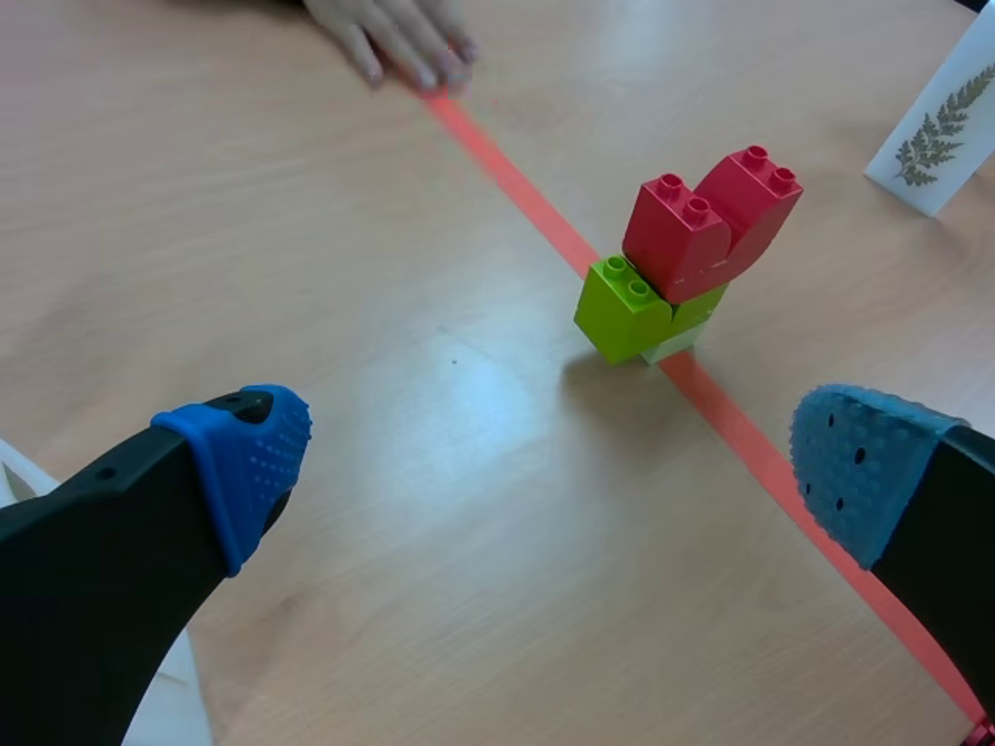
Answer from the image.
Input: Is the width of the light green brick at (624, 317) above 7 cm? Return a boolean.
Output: False
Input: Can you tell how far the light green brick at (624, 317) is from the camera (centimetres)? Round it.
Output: 26
